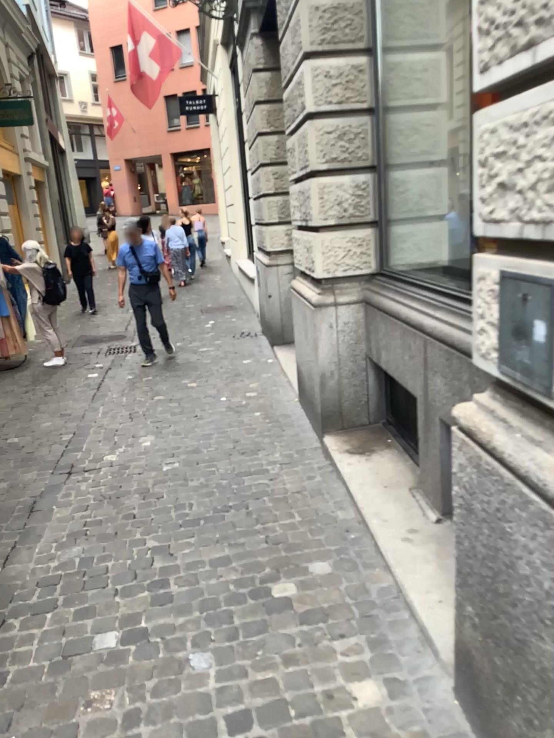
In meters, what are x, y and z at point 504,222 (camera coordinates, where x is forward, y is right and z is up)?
(1.32, 0.50, 0.30)

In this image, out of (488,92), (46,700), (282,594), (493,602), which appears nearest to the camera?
(488,92)

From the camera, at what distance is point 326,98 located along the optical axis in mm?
3535

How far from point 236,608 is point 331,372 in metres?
1.80

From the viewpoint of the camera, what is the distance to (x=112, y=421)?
4836 mm

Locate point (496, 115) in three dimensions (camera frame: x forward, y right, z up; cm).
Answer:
(125, 46, 51)

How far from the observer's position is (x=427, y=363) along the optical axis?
2.78 m

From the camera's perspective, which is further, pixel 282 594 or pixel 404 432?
pixel 404 432

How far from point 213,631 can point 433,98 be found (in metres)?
3.15

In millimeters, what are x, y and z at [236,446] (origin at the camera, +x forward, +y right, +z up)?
(4047, -262, -576)

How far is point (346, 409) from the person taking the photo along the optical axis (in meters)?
3.90

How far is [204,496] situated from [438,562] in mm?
1394

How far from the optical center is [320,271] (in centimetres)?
380

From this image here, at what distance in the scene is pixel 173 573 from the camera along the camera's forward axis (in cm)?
259

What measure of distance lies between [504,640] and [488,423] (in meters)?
0.50

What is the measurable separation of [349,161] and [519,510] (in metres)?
2.72

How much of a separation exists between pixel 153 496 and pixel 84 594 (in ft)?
3.01

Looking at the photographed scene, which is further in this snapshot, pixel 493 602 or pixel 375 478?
pixel 375 478

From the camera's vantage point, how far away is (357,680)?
1889 mm

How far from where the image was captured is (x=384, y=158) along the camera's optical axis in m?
3.63

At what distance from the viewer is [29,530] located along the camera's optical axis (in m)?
3.13

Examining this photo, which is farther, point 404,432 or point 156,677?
point 404,432

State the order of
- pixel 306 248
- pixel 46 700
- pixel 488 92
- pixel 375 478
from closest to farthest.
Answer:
1. pixel 488 92
2. pixel 46 700
3. pixel 375 478
4. pixel 306 248
